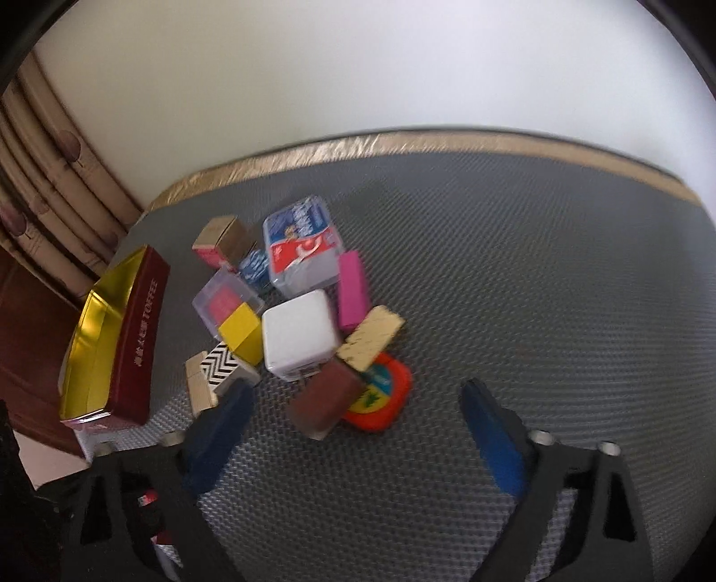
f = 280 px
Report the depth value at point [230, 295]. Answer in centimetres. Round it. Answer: That's 24 centimeters.
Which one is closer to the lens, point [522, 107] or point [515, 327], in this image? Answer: Should be point [515, 327].
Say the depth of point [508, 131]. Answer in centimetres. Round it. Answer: Roughly 30 centimeters from the viewpoint.
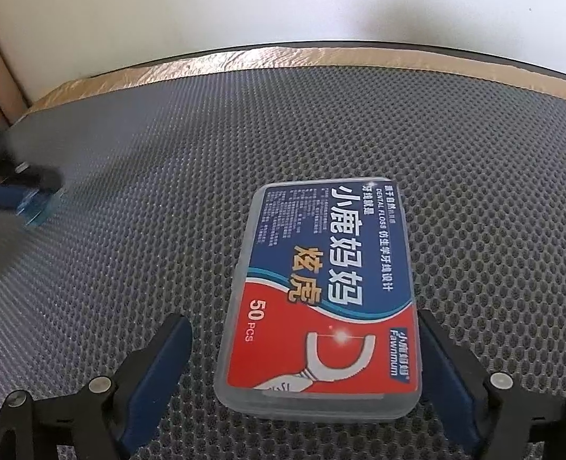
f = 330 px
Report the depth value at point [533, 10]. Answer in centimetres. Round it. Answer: That's 22 centimeters.
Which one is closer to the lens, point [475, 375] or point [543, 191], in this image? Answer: Should be point [475, 375].
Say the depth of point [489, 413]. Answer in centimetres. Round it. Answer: Roughly 6 centimeters from the viewpoint.
